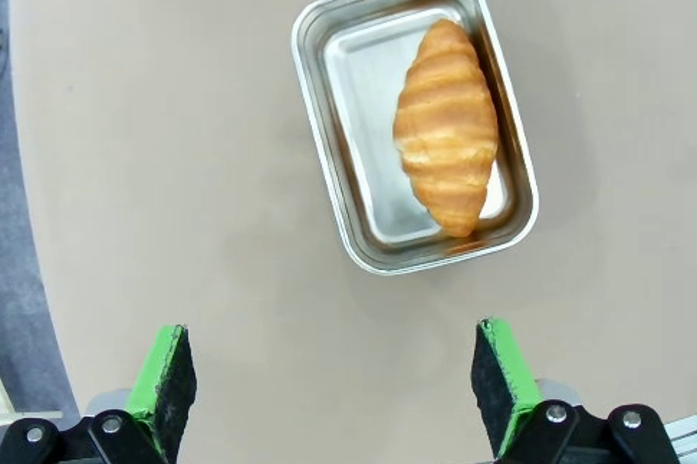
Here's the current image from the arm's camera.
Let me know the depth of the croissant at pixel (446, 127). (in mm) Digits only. 322
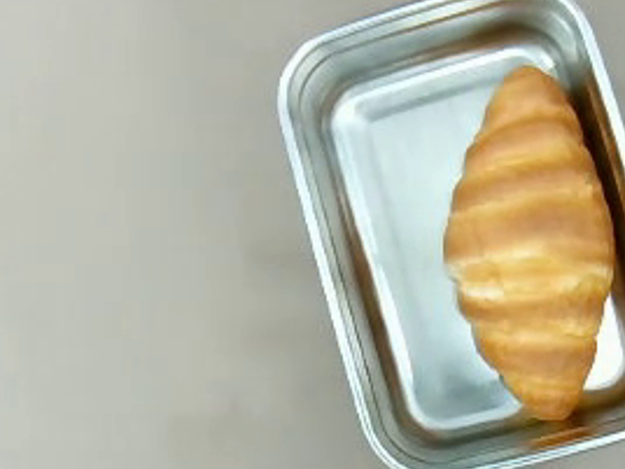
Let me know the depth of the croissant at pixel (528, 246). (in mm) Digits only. 322
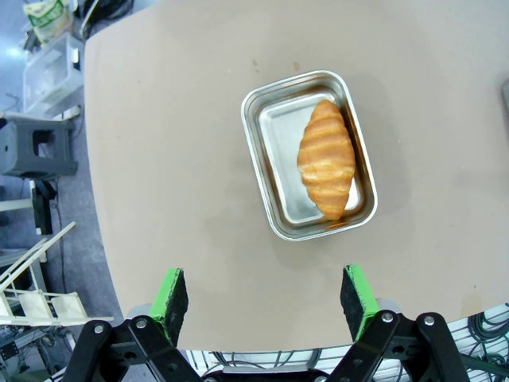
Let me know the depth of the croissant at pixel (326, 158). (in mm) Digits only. 323
